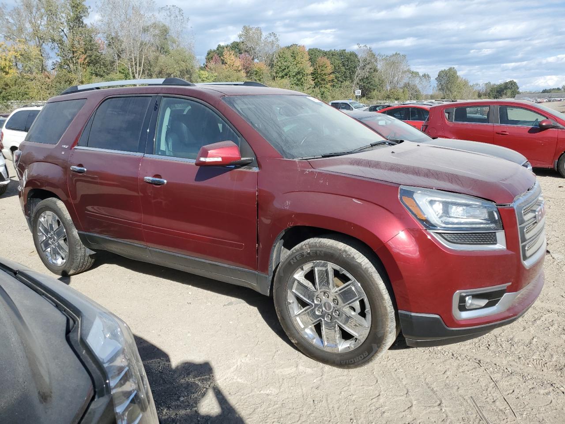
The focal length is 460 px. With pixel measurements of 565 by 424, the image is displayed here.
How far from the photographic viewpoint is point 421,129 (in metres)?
11.2

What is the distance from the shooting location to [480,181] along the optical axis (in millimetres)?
2744

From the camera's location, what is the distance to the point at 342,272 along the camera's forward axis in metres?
2.81

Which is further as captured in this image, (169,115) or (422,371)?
(169,115)

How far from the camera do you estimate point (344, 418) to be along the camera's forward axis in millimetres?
2545

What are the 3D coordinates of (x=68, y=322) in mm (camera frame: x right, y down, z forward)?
(-817, 420, 1747)

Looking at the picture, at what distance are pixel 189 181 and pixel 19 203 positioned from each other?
7.11m

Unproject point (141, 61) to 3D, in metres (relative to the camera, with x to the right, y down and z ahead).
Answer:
(-18.63, -19.85, 60.34)

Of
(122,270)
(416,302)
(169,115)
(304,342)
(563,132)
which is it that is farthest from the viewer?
(563,132)

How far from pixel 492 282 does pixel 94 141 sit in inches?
138

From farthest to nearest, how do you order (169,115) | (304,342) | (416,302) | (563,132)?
(563,132)
(169,115)
(304,342)
(416,302)

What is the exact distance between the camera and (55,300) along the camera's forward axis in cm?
188

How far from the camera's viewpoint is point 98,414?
1.36 meters

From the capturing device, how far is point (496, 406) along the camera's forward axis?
2.57 metres

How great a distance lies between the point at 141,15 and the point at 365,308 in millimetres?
60250

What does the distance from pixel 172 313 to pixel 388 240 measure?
212cm

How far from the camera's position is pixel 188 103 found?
3.65m

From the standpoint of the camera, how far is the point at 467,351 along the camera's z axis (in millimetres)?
3158

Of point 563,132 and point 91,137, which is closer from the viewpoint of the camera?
point 91,137

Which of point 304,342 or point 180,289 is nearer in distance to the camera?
point 304,342

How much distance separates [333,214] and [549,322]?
6.55 feet

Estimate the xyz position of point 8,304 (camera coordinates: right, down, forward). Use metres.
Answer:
(-1.05, 0.36, 1.75)

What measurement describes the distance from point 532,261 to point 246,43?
77.0 meters
